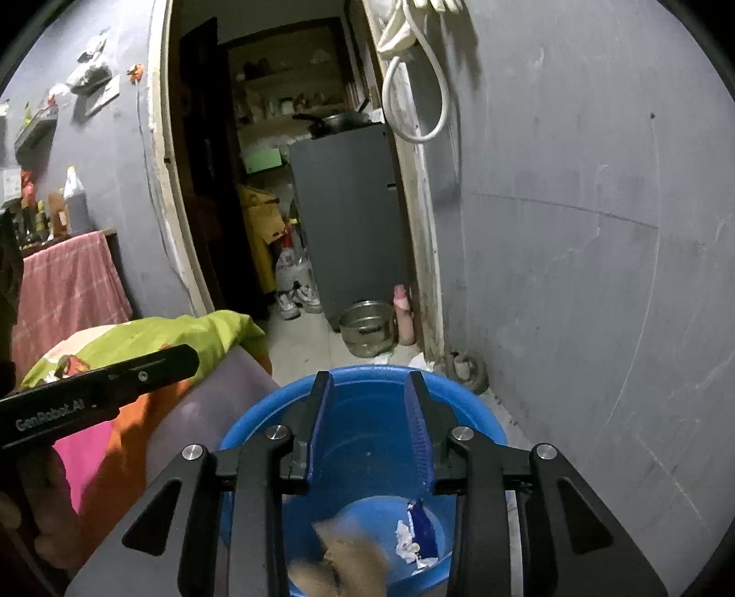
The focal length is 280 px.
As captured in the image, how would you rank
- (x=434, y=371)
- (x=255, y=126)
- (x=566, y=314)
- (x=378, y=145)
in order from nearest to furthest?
(x=566, y=314) < (x=434, y=371) < (x=378, y=145) < (x=255, y=126)

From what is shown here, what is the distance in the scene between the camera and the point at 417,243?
0.815 meters

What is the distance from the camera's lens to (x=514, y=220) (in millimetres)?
513

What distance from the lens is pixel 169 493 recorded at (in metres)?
0.048

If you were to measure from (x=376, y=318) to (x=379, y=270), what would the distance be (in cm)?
22.1

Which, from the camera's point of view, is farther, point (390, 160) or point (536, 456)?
point (390, 160)

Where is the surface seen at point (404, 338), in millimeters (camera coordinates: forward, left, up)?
(1078, -155, -125)

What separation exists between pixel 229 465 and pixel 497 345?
76.2 cm

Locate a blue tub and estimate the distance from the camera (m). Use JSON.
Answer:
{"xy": [464, 404], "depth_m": 0.257}

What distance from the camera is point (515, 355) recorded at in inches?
24.39

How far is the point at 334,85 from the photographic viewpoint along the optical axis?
1536 mm

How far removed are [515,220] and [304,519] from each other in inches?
26.03

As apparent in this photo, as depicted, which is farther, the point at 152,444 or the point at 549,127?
the point at 549,127

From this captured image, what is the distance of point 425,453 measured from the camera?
75 mm

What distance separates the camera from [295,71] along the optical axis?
1.456 metres

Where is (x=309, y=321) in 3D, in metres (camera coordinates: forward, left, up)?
(1.443, 0.283, -0.077)

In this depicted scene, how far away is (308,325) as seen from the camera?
1.397m

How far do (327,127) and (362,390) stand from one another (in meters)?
1.215
